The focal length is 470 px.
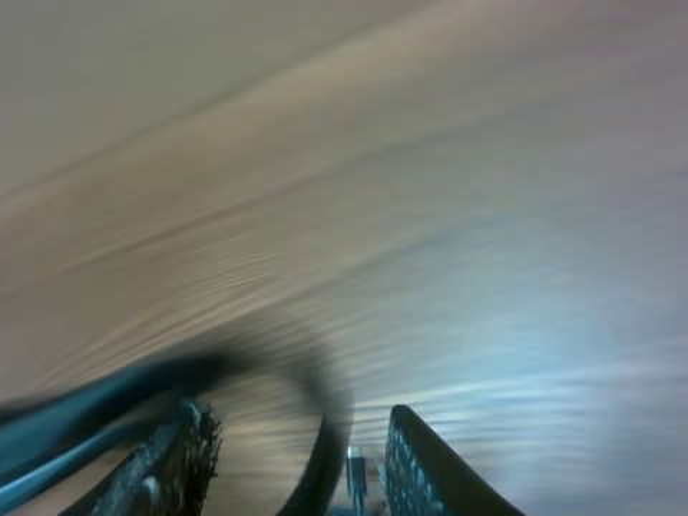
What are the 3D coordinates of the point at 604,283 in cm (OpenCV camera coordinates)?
(17.2, 1.7, 32.2)

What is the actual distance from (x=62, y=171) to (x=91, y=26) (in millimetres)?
246

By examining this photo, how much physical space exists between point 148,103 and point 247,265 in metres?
0.262

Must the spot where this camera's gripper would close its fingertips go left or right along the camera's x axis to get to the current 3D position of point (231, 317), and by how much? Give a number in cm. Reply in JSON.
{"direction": "left", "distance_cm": 9.5}

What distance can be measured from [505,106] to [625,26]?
10.8cm

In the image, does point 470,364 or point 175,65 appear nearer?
point 470,364

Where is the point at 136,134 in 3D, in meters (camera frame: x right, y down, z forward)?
(-0.267, -0.160, 0.576)

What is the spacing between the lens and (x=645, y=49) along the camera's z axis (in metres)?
0.373

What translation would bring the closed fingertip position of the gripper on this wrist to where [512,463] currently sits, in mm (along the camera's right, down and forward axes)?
(113, 95, 206)

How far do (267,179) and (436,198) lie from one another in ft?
0.569

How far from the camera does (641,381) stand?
11.59 inches

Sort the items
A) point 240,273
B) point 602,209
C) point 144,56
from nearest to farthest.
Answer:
1. point 602,209
2. point 240,273
3. point 144,56

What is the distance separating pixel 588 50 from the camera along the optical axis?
39.0cm

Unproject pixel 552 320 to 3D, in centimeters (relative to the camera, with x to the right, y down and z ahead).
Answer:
(13.9, 4.2, 32.4)

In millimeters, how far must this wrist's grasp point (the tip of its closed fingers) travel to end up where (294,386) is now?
288

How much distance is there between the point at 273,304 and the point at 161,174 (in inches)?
9.45

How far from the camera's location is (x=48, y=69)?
47.8 cm

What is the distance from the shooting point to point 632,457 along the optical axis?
28.2cm

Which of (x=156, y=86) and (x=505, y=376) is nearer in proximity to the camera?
(x=505, y=376)

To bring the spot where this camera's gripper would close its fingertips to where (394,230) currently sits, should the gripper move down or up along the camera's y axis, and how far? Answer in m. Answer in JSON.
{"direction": "up", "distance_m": 0.058}

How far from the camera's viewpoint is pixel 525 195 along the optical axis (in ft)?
1.194

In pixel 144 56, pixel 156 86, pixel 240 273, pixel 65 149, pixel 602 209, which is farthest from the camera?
pixel 65 149

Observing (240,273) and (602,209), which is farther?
(240,273)

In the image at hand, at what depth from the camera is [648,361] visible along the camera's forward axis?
29.7cm

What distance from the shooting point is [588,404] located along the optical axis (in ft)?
0.981

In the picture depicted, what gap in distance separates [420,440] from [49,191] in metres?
0.687

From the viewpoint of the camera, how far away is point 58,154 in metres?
0.588
